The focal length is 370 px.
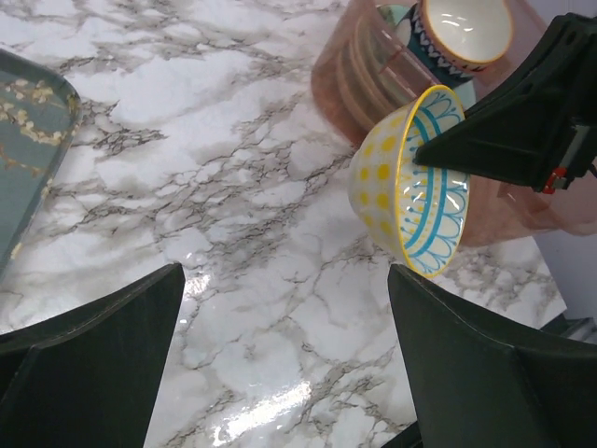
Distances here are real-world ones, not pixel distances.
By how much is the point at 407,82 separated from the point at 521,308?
0.405m

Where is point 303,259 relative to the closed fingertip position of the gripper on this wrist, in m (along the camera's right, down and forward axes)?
(0.009, 0.015, 0.257)

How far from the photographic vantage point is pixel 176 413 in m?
0.303

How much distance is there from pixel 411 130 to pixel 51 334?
9.98 inches

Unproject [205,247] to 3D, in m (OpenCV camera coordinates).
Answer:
(-0.094, 0.019, 0.360)

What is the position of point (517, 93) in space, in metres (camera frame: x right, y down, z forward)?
(0.140, -0.087, 0.235)

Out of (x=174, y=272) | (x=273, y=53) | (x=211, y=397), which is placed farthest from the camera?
(x=273, y=53)

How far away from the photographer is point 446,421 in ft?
0.304

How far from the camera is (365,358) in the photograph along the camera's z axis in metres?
0.401

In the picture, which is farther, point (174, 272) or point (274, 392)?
point (274, 392)

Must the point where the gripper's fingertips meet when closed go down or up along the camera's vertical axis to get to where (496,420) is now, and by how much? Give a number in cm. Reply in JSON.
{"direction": "down", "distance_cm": 1.8}

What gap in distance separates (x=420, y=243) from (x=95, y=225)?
10.83 inches

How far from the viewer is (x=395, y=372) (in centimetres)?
41.3

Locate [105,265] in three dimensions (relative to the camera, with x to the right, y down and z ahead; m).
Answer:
(-0.169, 0.032, 0.315)

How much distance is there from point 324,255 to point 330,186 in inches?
3.61

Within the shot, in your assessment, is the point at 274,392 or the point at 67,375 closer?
the point at 67,375

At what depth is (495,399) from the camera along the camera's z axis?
69 millimetres

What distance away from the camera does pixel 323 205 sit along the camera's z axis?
0.442 meters

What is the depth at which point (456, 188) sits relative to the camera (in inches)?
11.01

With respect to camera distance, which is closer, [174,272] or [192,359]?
[174,272]

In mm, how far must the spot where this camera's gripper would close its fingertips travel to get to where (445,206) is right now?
178

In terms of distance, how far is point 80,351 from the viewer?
0.082 m

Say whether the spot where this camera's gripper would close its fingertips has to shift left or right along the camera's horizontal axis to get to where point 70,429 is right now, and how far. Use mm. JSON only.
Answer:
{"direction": "left", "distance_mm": 44}

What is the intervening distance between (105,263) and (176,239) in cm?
6.4

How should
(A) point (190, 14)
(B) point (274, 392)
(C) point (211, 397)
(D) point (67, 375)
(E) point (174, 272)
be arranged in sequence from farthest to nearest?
(A) point (190, 14) → (B) point (274, 392) → (C) point (211, 397) → (E) point (174, 272) → (D) point (67, 375)

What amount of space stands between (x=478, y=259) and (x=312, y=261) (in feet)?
0.927

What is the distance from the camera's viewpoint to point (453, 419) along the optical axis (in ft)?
0.289
